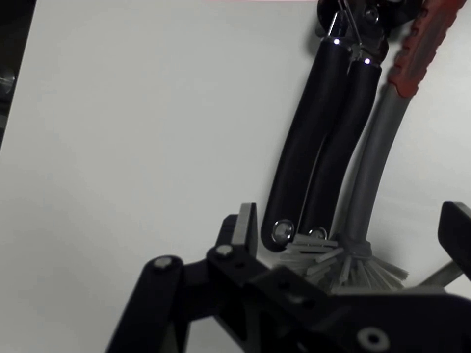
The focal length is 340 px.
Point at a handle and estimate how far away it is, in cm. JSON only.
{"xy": [435, 18], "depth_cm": 20.8}
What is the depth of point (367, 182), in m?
0.208
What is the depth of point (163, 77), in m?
0.264
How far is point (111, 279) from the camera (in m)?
0.266
